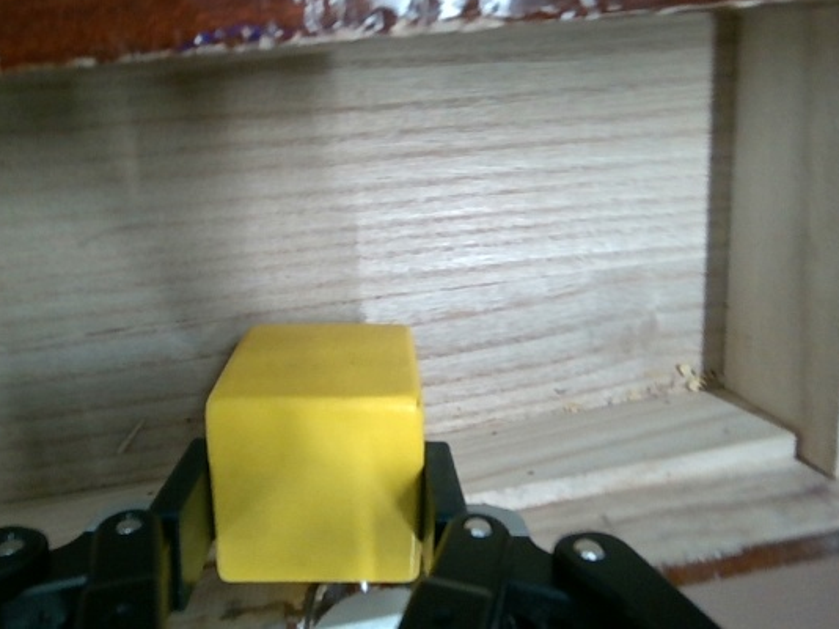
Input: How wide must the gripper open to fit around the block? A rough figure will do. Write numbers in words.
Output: five centimetres
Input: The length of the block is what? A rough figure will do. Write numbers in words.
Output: seven centimetres
